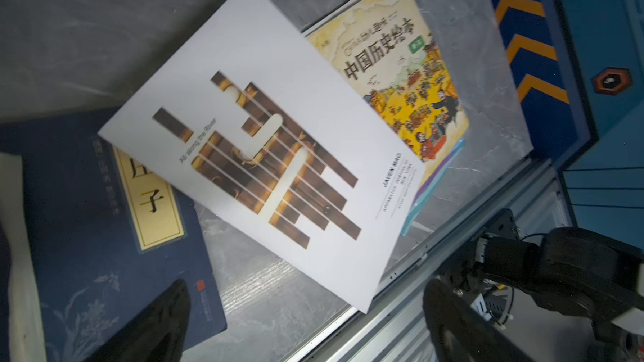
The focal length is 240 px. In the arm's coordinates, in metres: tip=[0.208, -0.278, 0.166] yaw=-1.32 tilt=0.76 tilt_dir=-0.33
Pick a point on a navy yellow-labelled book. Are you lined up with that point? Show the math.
Navy yellow-labelled book: pixel (116, 238)
Where the gripper would land if it went straight down: (235, 235)
Error right in the picture ≈ -0.088 m
Error up in the picture ≈ 0.006 m
Picture right, in the arm's axes = (cos(yaw), sin(yaw)) = (cos(-1.32), sin(-1.32)) = (0.248, -0.969)
Picture up, in the arm's axes = (-sin(yaw), cos(yaw)) = (0.969, 0.248)
Move = error right * picture right + error up * picture up = -0.088 * (0.248, -0.969) + 0.006 * (0.969, 0.248) = (-0.016, 0.087) m
Goal = tip + move = (0.208, -0.278) + (-0.016, 0.087) = (0.192, -0.191) m
Length of the move = sqrt((-0.016)^2 + 0.087^2) = 0.088 m
Lined up (within 0.02 m)? 0.088 >= 0.02, so no
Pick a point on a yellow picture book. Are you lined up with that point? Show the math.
Yellow picture book: pixel (378, 43)
Where the gripper would land if it went straight down: (235, 235)
Error right in the picture ≈ 0.176 m
Error up in the picture ≈ 0.223 m
Picture right, in the arm's axes = (cos(yaw), sin(yaw)) = (cos(-1.32), sin(-1.32)) = (0.248, -0.969)
Picture up, in the arm's axes = (-sin(yaw), cos(yaw)) = (0.969, 0.248)
Move = error right * picture right + error up * picture up = 0.176 * (0.248, -0.969) + 0.223 * (0.969, 0.248) = (0.260, -0.115) m
Goal = tip + move = (0.208, -0.278) + (0.260, -0.115) = (0.468, -0.393) m
Length of the move = sqrt(0.260^2 + (-0.115)^2) = 0.284 m
Lined up (within 0.02 m)? 0.284 >= 0.02, so no
